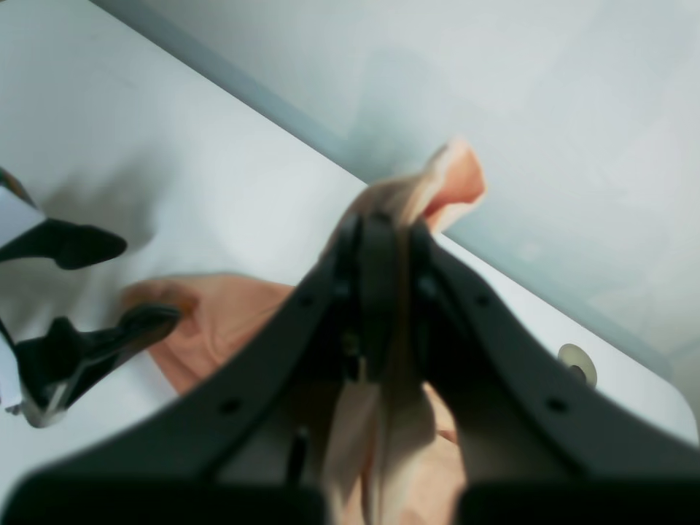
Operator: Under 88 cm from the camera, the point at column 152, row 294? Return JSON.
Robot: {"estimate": true}
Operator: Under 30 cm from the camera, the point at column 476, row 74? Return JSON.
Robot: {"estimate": false}
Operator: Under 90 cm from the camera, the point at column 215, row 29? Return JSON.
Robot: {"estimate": true}
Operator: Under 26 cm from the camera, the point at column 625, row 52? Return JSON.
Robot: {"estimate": false}
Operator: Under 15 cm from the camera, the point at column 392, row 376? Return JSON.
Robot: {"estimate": true}
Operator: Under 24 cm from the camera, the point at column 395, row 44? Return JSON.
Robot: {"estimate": false}
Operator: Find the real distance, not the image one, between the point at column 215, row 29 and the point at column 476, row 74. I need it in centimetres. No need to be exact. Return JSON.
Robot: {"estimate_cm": 41}
